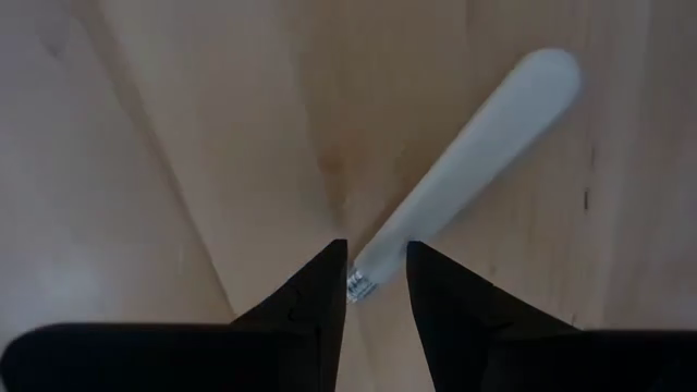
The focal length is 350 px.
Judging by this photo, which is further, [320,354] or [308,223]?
[308,223]

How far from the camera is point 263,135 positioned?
110 millimetres

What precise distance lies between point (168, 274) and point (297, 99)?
0.08 meters

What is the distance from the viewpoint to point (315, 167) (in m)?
0.11

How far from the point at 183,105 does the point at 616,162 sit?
139 mm

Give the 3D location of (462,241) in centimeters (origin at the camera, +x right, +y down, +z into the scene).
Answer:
(4.0, 1.5, 12.7)

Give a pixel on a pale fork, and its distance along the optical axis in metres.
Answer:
[468, 163], 0.111 metres

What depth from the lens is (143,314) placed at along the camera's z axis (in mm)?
140

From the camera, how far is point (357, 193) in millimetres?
119

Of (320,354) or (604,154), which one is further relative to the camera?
(604,154)

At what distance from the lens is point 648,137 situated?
0.11 m

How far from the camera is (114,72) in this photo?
101 mm

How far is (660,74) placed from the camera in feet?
0.34

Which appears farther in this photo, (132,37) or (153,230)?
(153,230)

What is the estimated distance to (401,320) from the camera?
0.14 meters

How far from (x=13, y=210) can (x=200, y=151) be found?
71 millimetres

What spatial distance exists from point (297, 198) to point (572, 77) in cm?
9.1

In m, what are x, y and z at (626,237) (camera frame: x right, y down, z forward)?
(0.101, 0.014, 0.127)
